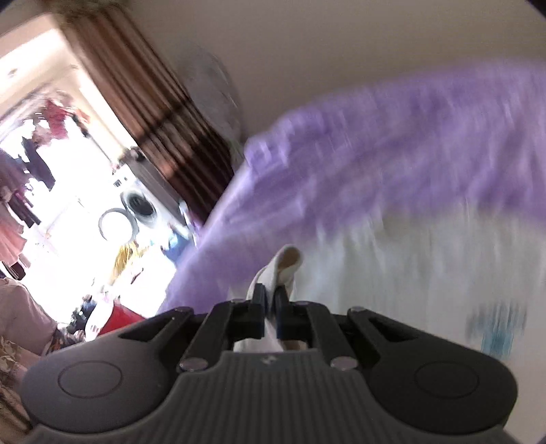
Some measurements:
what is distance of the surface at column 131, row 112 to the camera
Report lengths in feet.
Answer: 4.2 feet
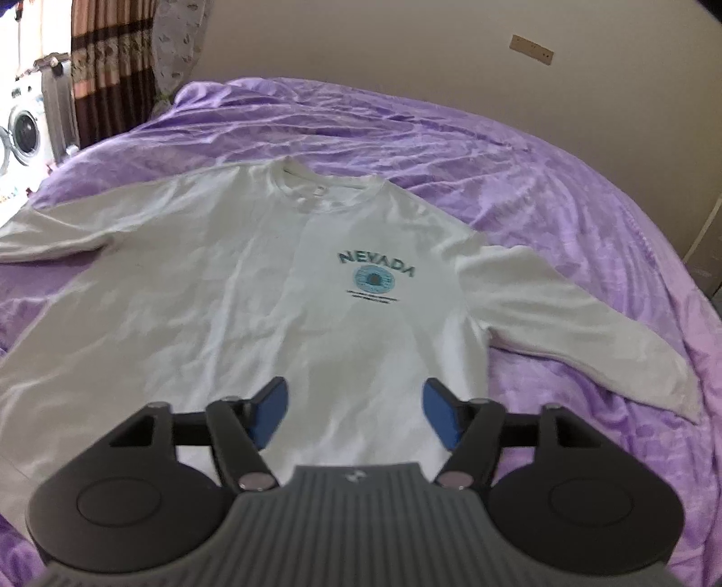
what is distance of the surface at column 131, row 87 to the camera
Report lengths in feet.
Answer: 4.0 feet
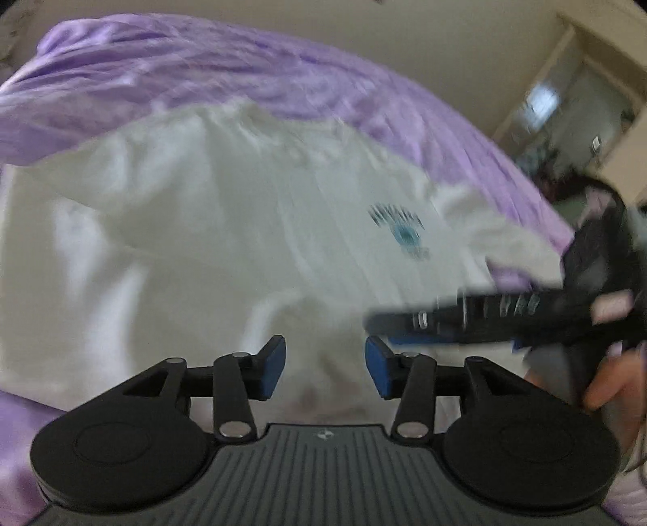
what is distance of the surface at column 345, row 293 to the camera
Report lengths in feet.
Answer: 0.9 feet
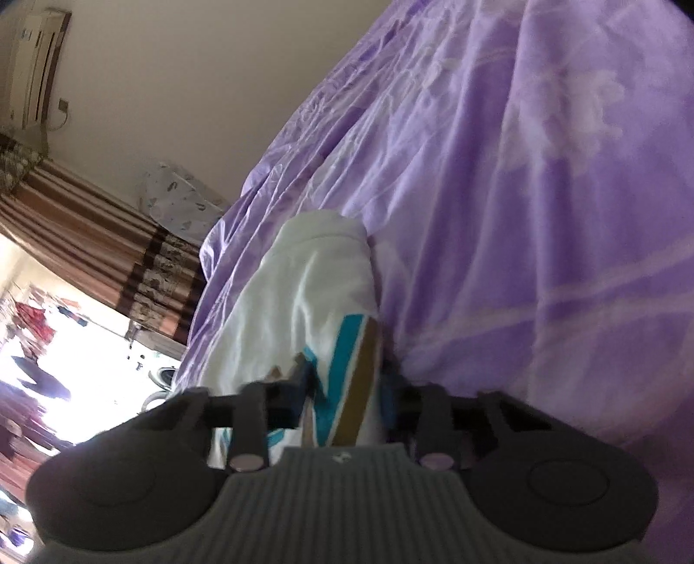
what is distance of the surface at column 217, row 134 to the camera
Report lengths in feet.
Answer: 4.8 feet
